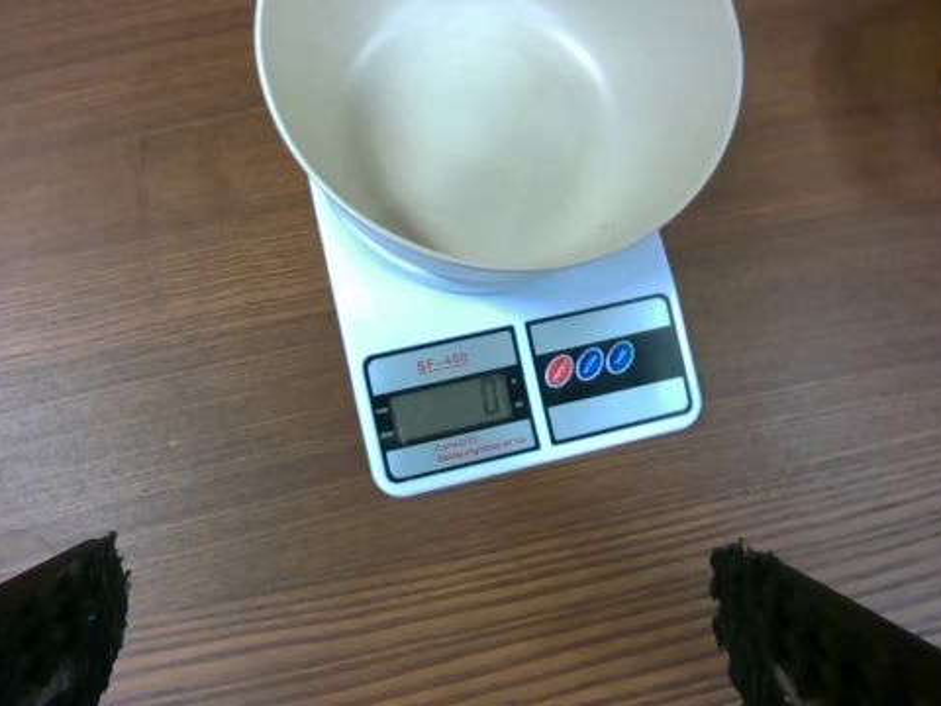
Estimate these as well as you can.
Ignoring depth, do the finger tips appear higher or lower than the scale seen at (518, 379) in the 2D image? In the 2D image, the finger tips appear lower than the scale seen at (518, 379).
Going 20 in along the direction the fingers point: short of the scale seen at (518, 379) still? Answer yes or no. No.
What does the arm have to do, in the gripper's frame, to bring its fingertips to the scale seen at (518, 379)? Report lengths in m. It's 0.04 m right, 0.06 m down and 0.18 m forward.
